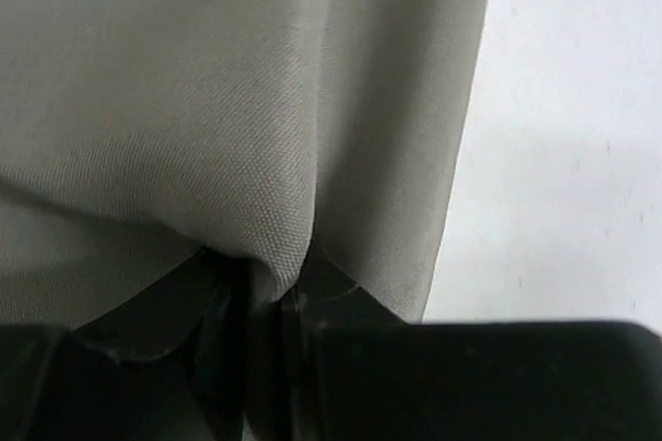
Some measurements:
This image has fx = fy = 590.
How far should you strafe to line up with the placemat at (163, 15)? Round it. Tell me briefly. From here, 0.03 metres left.
In the approach direction, what's the distance between the fingertips and the placemat at (163, 15)? Round it. Tell me briefly. 0.04 metres in the pointing direction.
